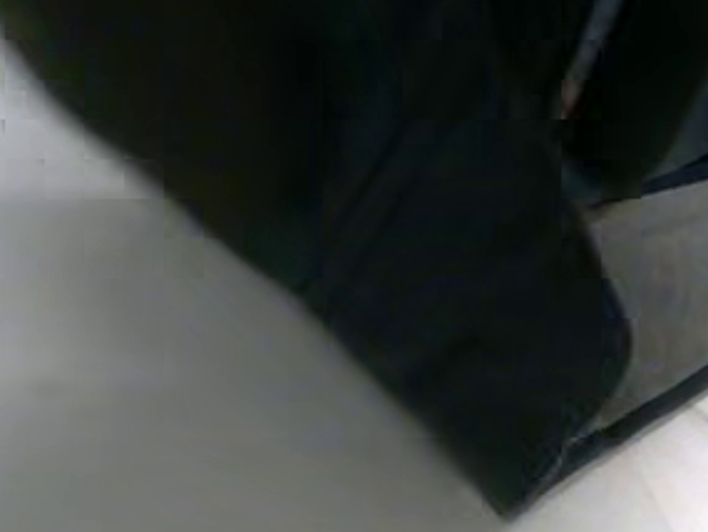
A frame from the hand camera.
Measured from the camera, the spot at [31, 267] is 13.4 cm away.
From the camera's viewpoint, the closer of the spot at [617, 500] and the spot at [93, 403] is the spot at [93, 403].
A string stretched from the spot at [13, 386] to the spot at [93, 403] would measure 0.9 cm.
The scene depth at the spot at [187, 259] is 14.6 cm.
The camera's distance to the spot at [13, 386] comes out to 12.3 cm.
